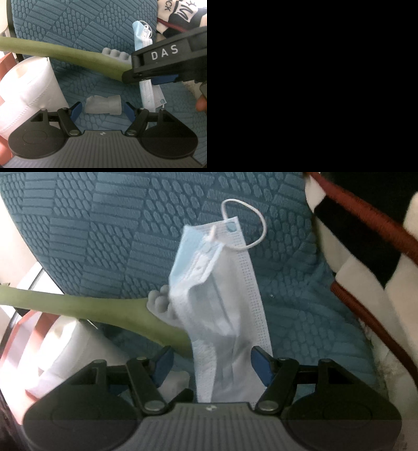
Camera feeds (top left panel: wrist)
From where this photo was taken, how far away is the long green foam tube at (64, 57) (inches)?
About 5.3 inches.
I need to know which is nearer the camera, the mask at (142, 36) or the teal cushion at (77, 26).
The mask.
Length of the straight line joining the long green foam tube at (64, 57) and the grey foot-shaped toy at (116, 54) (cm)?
About 8.6 centimeters.
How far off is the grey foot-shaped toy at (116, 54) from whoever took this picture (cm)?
About 16.2 centimeters.
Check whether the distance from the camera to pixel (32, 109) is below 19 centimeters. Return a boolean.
True
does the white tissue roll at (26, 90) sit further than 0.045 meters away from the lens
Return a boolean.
True
